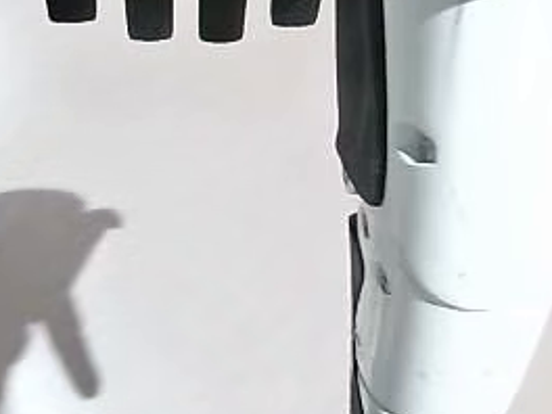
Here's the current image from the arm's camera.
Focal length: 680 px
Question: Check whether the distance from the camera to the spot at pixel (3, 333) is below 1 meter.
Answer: yes

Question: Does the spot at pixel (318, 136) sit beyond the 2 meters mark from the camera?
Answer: no

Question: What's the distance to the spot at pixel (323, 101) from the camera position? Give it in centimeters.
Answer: The distance between the lens and the spot at pixel (323, 101) is 70.6 centimeters.

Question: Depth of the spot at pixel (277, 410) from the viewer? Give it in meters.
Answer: Seen from the camera, the spot at pixel (277, 410) lies at a depth of 0.591 meters.

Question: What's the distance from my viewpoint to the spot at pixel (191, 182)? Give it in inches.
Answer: Seen from the camera, the spot at pixel (191, 182) lies at a depth of 24.4 inches.

